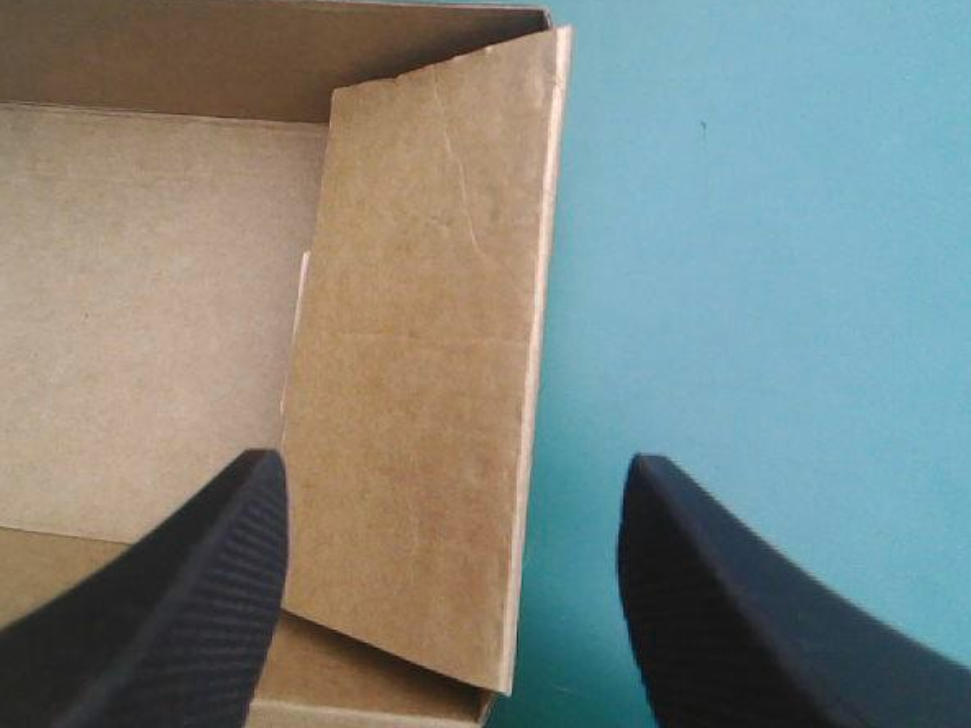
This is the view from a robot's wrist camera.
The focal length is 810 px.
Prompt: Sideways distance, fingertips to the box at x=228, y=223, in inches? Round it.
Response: Estimate: 4 in to the left.

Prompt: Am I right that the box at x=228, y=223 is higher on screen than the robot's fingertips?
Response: Yes.

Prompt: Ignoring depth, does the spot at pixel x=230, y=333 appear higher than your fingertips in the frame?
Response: Yes.

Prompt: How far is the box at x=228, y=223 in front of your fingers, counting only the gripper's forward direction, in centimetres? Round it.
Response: 22 cm or so.

